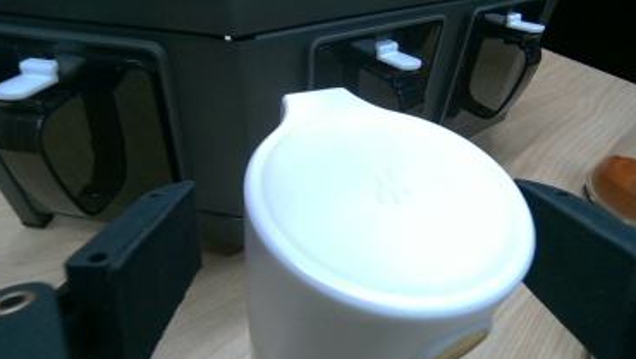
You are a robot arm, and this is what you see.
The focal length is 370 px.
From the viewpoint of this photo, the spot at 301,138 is 8.6 cm away.
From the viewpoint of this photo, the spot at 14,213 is 23.4 cm away.
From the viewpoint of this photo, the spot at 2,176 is 20.7 cm away.
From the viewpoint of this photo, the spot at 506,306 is 21.4 cm away.
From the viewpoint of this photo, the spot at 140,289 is 7.2 cm away.
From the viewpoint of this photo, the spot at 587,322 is 7.3 cm away.
